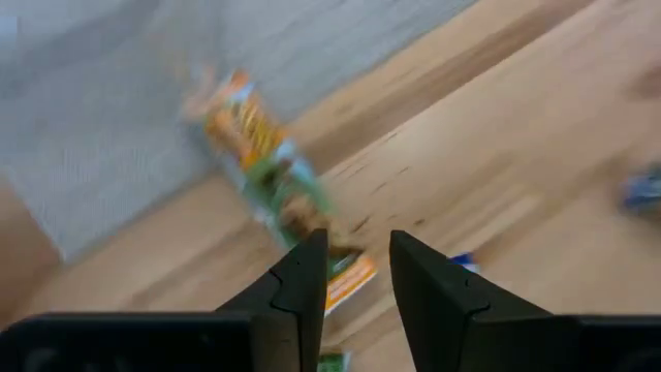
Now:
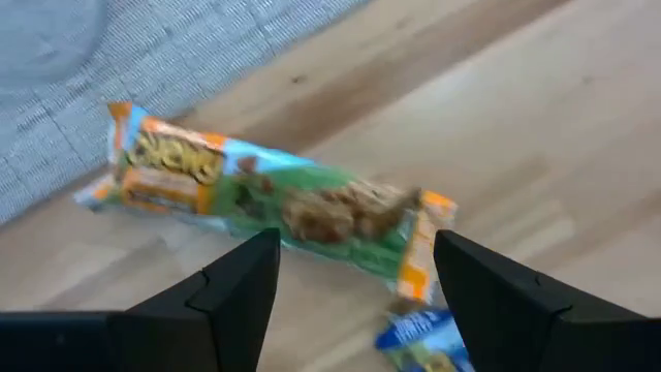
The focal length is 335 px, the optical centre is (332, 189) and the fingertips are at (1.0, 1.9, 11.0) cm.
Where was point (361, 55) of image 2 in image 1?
[383, 93]
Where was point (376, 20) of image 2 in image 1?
[393, 69]
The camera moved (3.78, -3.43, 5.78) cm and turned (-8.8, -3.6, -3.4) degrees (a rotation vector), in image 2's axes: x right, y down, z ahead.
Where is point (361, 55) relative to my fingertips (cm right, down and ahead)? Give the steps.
Match in image 1: (383, 93)
Lens distortion: small
Corrected for the turn = (383, 93) rotated by (8.8, 3.6, 3.4) degrees = (416, 37)
Disparity in x = 416 − 361 = 55 px
Pixels from centre = 416 − 332 = 84 px
Depth = (focal length × move right − pixels from centre × move ahead) / disparity = (335 × 3.78 − 84 × 5.78) / 55 = (1266.3 − 485.52) / 55 = 780.78 / 55 = 14.2 cm
Right of the camera = (x − centre x) × depth / focal length = (361 − 332) × 14.2 / 335 = 1.2 cm
Down from the camera = (y − centre y) × depth / focal length = (55 − 189) × 14.2 / 335 = -5.7 cm
Offset = (right, down, depth) − fingertips = (1.2, -5.7, 14.2) − (1.0, 1.9, 11.0) = (0.2, -7.6, 3.2) cm
Between the fingers? no
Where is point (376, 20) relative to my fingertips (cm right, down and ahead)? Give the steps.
Match in image 1: (393, 69)
Lens distortion: small
Corrected for the turn = (393, 69) rotated by (8.8, 3.6, 3.4) degrees = (430, 10)
Disparity in x = 430 − 376 = 54 px
Pixels from centre = 430 − 332 = 98 px
Depth = (focal length × move right − pixels from centre × move ahead) / disparity = (335 × 3.78 − 98 × 5.78) / 54 = (1266.3 − 566.44) / 54 = 699.86 / 54 = 13.0 cm
Right of the camera = (x − centre x) × depth / focal length = (376 − 332) × 13.0 / 335 = 1.7 cm
Down from the camera = (y − centre y) × depth / focal length = (20 − 189) × 13.0 / 335 = -6.6 cm
Offset = (right, down, depth) − fingertips = (1.7, -6.6, 13.0) − (1.0, 1.9, 11.0) = (0.7, -8.5, 2.0) cm
Between the fingers? no
